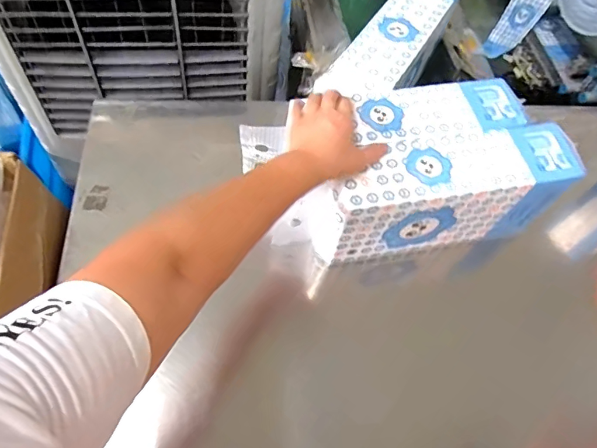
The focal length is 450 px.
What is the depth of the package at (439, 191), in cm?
64.3
